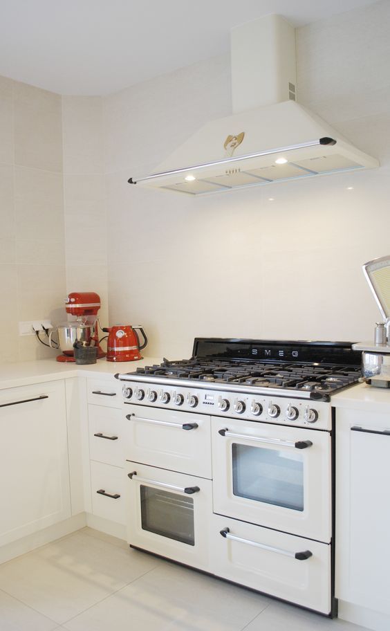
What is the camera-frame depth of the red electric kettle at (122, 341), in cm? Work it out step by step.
Edge pixels: (106, 343), (147, 343)
Real span across the line of sight ~ 23.1 cm
Span in the image = 147 - 106 = 41 px
Focal length ~ 530 px
Depth = focal length * real span / span in the image = 530 * 23.1 / 41 = 298.6 cm
